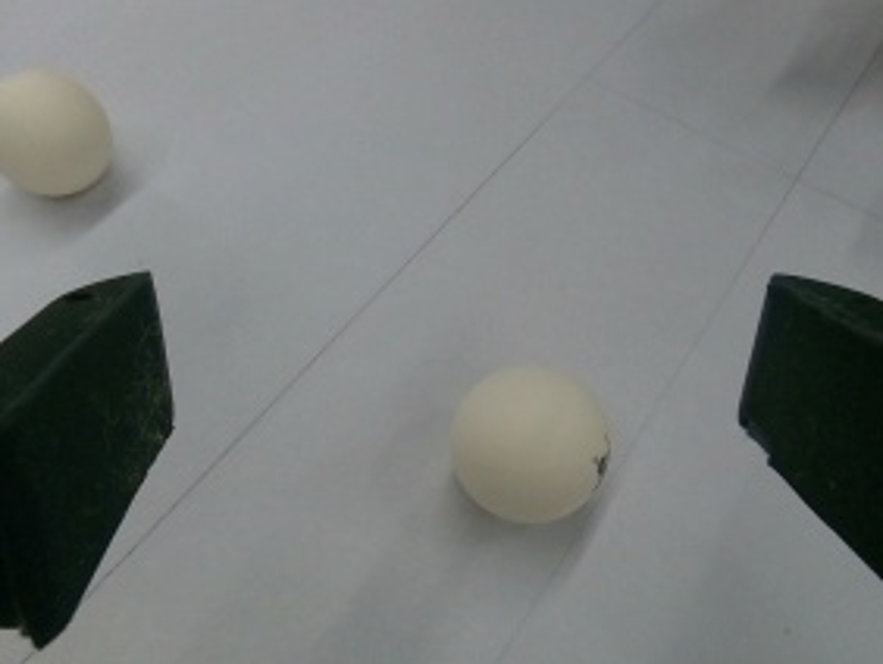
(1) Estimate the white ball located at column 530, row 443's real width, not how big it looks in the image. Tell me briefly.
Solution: Width-wise, the white ball located at column 530, row 443 comes in at 3.8 cm.
